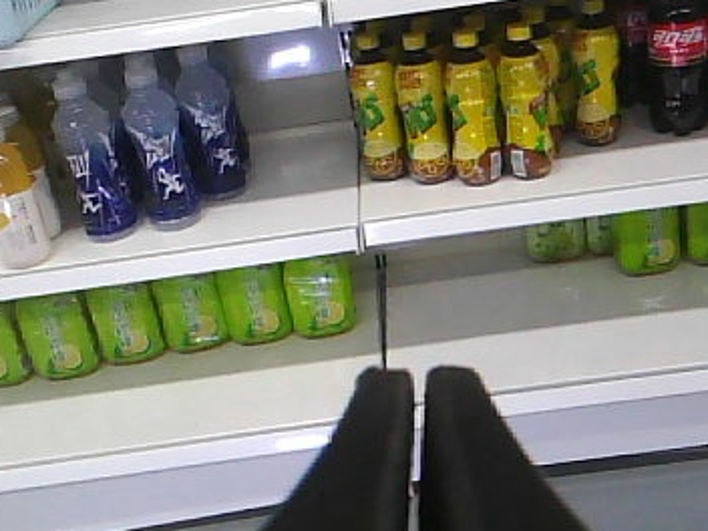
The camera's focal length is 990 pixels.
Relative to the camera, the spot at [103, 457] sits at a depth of 1.38 m.
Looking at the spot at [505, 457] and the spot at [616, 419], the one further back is the spot at [616, 419].
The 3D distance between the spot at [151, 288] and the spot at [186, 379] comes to 0.14 m.
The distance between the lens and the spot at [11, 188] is 1.27 m.
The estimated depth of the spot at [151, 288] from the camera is 1.49 m.
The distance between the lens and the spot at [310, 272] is 1.45 m.
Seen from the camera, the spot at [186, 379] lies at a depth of 1.49 m.
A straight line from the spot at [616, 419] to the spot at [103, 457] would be 0.69 m long.
